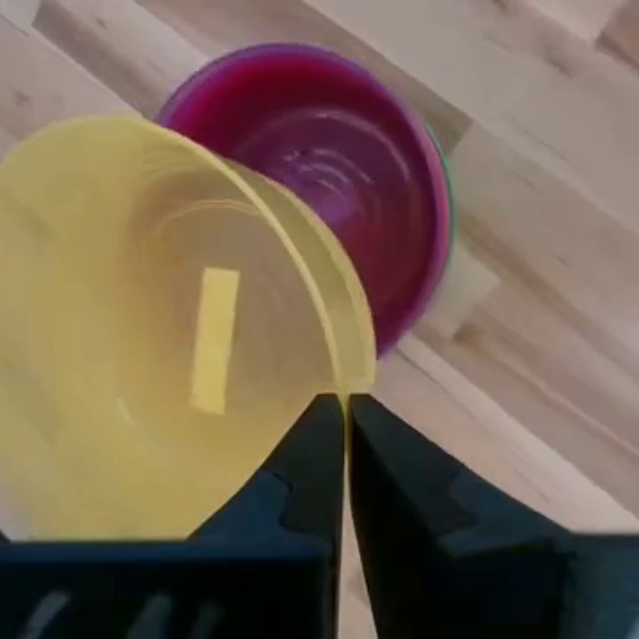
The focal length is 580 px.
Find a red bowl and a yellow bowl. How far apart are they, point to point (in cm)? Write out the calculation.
Red bowl: pixel (281, 105), depth ≈ 23.3 cm
Yellow bowl: pixel (164, 316), depth ≈ 15.0 cm
Offset in the image plane ≈ 9.1 cm
Depth offset = 23.3 - 15.0 = 8.3 cm
Total distance = sqrt(offset in the image plane^2 + depth offset^2) = sqrt(9.1^2 + 8.3^2) = 12.3 cm
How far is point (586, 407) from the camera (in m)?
0.24
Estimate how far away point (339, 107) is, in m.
0.23
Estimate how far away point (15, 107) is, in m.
0.33
